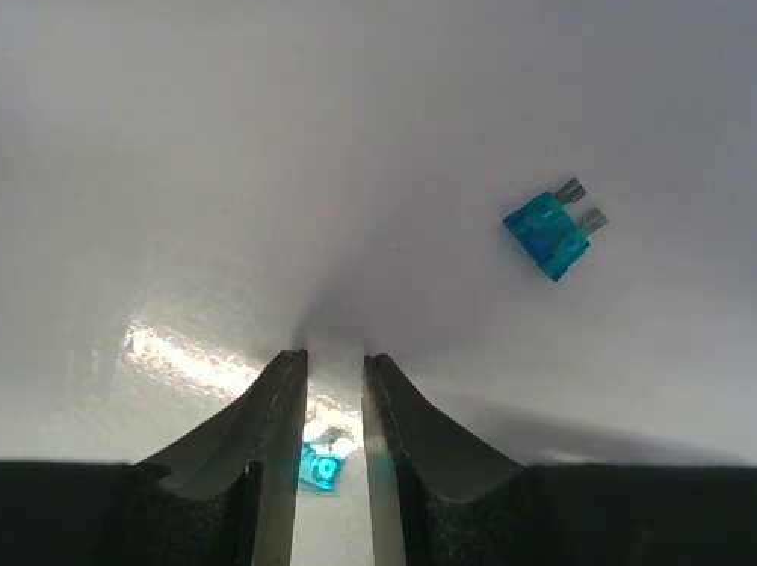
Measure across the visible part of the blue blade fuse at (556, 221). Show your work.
True size: about 1.8 cm
Opposite edges: (536, 196), (583, 253)
Size in pixels = sqrt((583 - 536)^2 + (253 - 196)^2) = 74 px
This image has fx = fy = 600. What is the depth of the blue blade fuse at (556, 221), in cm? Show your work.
Distance = focal length * true size / size in pixels = 600 * 1.8 / 74 = 14.6 cm
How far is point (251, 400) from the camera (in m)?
0.107
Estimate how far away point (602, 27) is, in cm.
12.2
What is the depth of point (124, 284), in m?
0.144
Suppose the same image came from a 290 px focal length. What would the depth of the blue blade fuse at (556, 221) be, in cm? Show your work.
Distance = focal length * true size / size in pixels = 290 * 1.8 / 74 = 7.1 cm
